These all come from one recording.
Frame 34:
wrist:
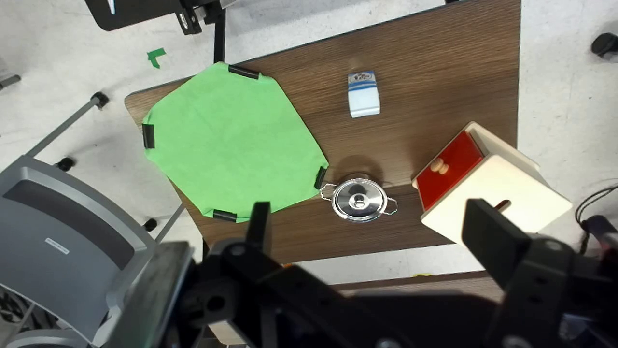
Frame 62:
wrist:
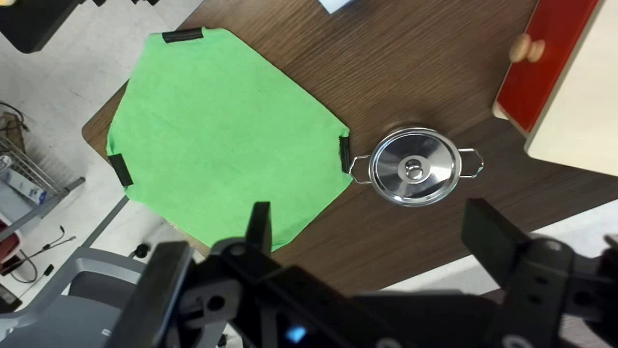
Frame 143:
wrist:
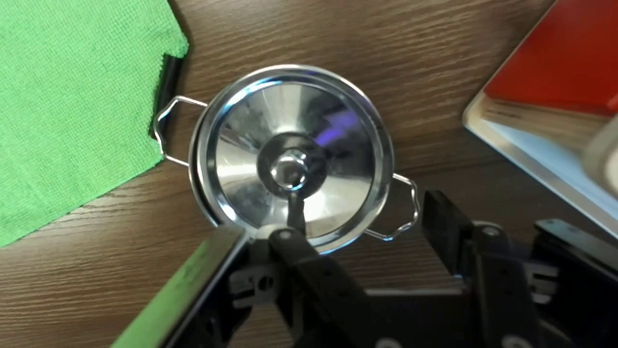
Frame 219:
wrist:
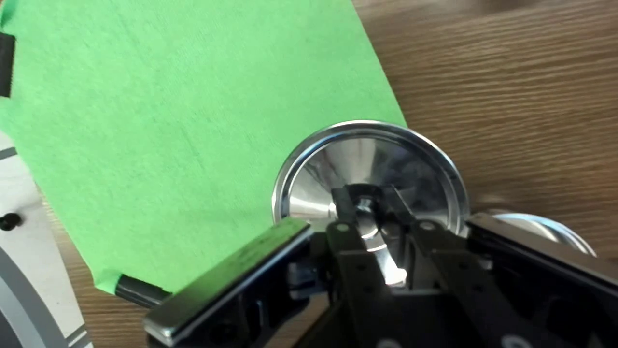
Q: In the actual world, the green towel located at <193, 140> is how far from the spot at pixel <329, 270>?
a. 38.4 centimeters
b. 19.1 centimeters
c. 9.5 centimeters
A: b. 19.1 centimeters
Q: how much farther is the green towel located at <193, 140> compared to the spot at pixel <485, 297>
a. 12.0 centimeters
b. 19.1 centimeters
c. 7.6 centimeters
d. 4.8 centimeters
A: b. 19.1 centimeters
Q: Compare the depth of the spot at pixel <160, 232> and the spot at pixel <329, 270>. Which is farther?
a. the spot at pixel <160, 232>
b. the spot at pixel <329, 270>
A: a. the spot at pixel <160, 232>
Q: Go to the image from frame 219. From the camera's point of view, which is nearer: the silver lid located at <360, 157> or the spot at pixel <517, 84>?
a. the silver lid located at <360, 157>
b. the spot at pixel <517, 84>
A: a. the silver lid located at <360, 157>
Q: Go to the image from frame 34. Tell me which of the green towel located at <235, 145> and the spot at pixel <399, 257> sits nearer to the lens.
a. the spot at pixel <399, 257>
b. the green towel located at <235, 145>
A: b. the green towel located at <235, 145>
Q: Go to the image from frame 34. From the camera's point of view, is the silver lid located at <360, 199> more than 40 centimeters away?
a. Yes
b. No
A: a. Yes
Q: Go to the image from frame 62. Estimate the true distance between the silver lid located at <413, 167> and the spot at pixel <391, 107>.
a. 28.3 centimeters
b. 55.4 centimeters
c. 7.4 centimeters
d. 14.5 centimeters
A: c. 7.4 centimeters
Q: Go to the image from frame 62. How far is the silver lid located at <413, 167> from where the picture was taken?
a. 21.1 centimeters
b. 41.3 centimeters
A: b. 41.3 centimeters
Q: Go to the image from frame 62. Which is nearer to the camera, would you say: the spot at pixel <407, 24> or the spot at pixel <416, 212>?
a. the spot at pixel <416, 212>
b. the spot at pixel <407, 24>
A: b. the spot at pixel <407, 24>
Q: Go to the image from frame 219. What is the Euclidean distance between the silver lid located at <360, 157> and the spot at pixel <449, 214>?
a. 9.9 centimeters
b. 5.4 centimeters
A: b. 5.4 centimeters
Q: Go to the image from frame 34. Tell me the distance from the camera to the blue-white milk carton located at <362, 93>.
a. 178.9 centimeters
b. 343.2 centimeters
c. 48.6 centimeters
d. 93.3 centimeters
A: c. 48.6 centimeters
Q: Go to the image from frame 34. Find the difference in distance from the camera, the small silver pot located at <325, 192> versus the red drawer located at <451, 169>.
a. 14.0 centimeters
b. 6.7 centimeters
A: a. 14.0 centimeters
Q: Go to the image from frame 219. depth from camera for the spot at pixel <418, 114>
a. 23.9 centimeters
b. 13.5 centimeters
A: a. 23.9 centimeters
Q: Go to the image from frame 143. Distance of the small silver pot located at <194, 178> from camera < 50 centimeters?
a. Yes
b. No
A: a. Yes
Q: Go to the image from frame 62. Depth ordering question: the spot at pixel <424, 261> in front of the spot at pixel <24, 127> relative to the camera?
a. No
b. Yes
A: b. Yes
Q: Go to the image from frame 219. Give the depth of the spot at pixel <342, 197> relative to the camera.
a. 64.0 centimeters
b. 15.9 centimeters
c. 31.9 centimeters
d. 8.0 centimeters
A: b. 15.9 centimeters
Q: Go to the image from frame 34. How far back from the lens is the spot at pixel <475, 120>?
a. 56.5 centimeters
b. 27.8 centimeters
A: a. 56.5 centimeters
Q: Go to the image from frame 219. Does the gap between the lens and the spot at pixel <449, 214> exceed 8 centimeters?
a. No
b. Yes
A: b. Yes
